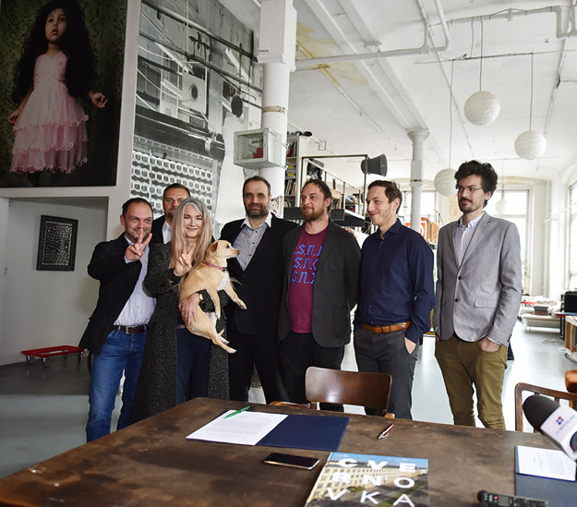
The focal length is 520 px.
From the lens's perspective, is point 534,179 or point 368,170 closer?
point 368,170

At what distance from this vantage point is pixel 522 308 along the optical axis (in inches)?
608

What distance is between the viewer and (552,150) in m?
14.1

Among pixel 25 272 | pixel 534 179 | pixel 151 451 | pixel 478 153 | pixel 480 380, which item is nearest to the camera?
pixel 151 451

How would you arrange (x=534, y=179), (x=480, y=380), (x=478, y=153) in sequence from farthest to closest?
(x=534, y=179) → (x=478, y=153) → (x=480, y=380)

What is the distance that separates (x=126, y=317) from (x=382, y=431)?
1.70 m

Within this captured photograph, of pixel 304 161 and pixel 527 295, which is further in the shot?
pixel 527 295

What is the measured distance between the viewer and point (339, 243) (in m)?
3.17

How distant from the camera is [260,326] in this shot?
317cm

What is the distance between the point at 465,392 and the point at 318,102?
831 centimetres

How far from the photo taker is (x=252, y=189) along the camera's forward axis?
3254 mm

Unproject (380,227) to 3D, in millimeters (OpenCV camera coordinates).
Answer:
(550, -154, 3105)

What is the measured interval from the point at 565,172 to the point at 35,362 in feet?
51.5

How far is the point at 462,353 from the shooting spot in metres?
2.93

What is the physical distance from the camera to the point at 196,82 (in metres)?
5.97

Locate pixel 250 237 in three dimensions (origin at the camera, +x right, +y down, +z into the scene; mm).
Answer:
(-245, -101, 3367)

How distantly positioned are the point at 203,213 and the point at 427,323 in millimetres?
1376

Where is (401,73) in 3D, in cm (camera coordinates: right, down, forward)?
(198, -317, 916)

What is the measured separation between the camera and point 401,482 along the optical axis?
1.34 metres

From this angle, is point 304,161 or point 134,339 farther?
point 304,161

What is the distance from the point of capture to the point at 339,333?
10.0 feet

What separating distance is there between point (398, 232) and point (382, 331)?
0.60m

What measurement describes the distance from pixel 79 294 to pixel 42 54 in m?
3.17
